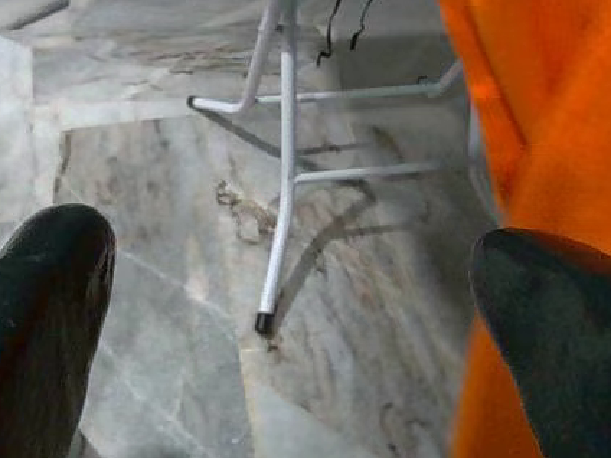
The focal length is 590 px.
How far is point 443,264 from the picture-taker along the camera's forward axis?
1.01m

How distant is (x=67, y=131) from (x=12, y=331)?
1.16 m

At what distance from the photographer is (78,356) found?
82 mm

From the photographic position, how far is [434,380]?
0.87 m

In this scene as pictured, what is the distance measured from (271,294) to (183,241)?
19.5 cm

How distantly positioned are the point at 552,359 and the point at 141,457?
30.22 inches

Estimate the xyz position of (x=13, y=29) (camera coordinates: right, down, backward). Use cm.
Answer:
(-68.8, -47.1, -130.2)

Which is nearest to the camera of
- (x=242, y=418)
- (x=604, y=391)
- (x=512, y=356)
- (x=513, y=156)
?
(x=604, y=391)

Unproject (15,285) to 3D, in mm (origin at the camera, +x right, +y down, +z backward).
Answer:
(-34, 7, -66)

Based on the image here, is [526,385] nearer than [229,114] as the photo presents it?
Yes

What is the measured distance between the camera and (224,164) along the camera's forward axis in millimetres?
1099

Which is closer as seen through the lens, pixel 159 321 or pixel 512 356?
pixel 512 356

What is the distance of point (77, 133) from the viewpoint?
3.641 feet

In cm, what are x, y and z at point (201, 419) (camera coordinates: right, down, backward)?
(-14.4, 26.1, -79.3)

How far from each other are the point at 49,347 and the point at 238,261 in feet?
2.95

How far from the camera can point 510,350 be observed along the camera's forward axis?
0.309 feet

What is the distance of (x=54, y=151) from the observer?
106.8 centimetres

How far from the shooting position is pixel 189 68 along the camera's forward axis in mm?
1284

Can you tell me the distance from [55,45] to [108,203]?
52.0 cm

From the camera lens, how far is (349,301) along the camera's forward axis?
94.0 centimetres

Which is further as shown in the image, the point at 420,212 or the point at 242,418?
the point at 420,212

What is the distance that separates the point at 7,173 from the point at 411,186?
750 millimetres

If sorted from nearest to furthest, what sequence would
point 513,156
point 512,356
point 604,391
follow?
point 604,391
point 512,356
point 513,156
